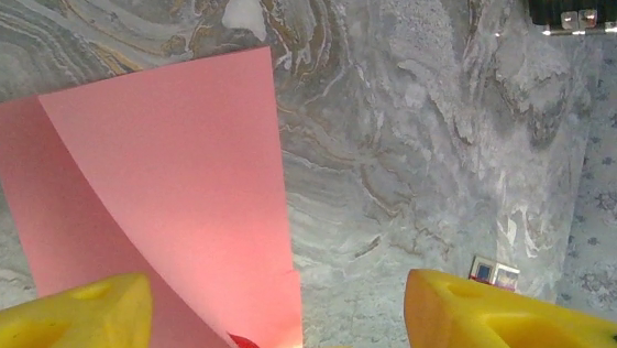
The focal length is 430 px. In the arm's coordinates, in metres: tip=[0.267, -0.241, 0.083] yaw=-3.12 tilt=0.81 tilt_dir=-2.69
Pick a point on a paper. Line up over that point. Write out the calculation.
Paper: pixel (146, 171)
Spot straight below the gripper: (131, 218)
Gap right in the picture ≈ 0.005 m
Gap up in the picture ≈ 0.015 m
Picture right, in the arm's axes = (cos(yaw), sin(yaw)) = (cos(-3.12), sin(-3.12)) = (-1.000, -0.022)
Picture up, in the arm's axes = (-sin(yaw), cos(yaw)) = (0.022, -1.000)
Move = gap right × picture right + gap up × picture up = 0.005 × (-1.000, -0.022) + 0.015 × (0.022, -1.000) = (-0.005, -0.015) m
Target = tip + move = (0.267, -0.241) + (-0.005, -0.015) = (0.262, -0.256) m
Distance to move = √((-0.005)² + (-0.015)²) = 0.016 m
Lined up to begin with (within 0.02 m)? 0.016 < 0.02, so yes
